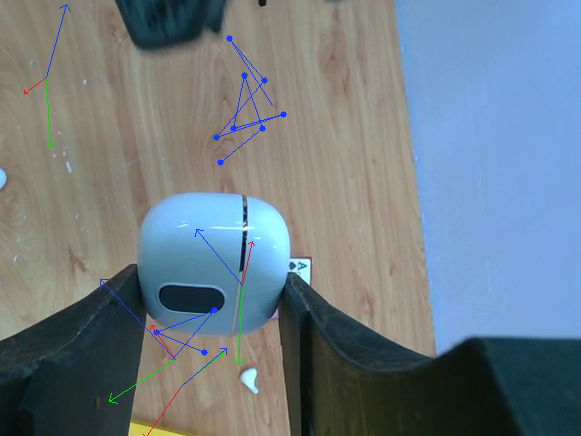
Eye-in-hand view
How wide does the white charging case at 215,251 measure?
1.7 inches
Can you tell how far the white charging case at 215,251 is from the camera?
4.4 inches
